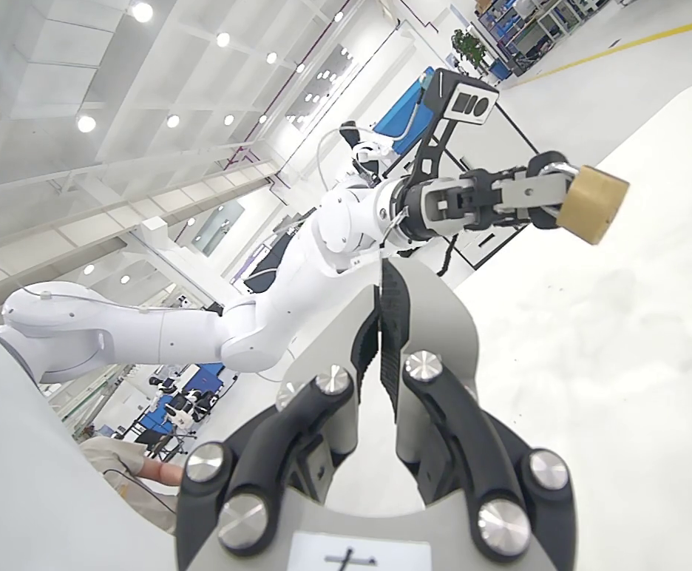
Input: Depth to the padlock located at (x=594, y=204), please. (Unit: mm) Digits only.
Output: 215
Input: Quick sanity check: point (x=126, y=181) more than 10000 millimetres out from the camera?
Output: no
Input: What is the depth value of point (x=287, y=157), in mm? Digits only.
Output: 6542
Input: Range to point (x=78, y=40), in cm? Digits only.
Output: 300.8
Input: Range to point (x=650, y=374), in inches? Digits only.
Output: 10.5
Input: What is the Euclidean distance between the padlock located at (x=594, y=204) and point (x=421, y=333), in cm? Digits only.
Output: 19.2
